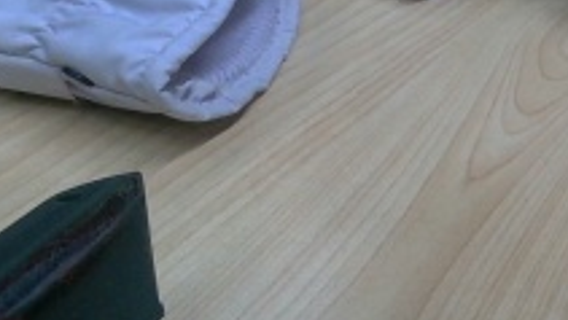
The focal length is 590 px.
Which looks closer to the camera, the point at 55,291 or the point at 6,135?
the point at 55,291

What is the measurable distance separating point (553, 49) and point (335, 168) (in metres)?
0.128

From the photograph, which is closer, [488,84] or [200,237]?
[200,237]

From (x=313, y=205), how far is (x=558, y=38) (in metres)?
0.156

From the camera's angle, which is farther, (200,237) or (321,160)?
(321,160)

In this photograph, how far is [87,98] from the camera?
20.3 centimetres

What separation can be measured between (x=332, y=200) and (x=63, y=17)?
10.5 cm

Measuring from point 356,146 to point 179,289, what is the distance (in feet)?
0.250

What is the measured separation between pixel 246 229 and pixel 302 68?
0.088 meters

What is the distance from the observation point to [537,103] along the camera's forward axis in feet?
0.704

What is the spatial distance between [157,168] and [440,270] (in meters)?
0.093

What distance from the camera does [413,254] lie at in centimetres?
16.0

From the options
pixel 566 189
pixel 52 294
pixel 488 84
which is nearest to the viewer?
pixel 52 294

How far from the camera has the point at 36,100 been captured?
22.1 centimetres

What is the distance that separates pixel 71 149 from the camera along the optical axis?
20.0 centimetres

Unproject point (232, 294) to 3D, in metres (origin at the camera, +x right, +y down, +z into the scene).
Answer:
(-0.012, 0.034, 0.153)

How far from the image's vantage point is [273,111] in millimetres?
213

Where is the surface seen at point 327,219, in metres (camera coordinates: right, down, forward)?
(0.013, 0.017, 0.171)

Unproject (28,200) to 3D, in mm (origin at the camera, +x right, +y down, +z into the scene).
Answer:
(-72, 12, 183)

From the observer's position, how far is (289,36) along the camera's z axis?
24.2cm

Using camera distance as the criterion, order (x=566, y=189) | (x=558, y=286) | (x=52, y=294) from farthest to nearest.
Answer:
(x=566, y=189)
(x=558, y=286)
(x=52, y=294)

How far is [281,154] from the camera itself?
195 millimetres

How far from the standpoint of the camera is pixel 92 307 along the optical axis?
0.260 ft
